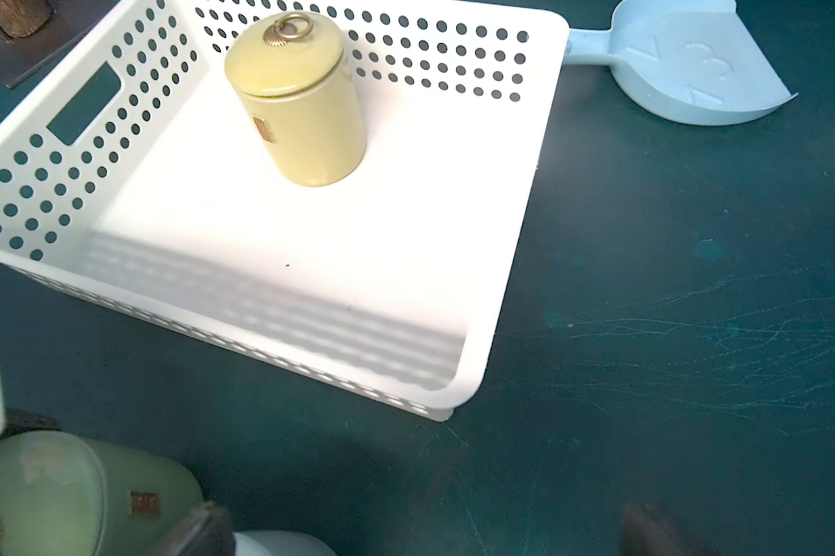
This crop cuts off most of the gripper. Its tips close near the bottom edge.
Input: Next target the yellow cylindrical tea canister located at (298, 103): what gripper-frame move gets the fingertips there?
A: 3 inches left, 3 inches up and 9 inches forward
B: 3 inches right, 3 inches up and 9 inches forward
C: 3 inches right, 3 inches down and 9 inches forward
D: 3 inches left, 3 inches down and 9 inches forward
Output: A
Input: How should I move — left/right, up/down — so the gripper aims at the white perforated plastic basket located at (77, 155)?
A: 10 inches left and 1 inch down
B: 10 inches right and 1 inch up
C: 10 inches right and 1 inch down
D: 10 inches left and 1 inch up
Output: D
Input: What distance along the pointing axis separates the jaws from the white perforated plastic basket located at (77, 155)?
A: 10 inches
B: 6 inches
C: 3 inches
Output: A
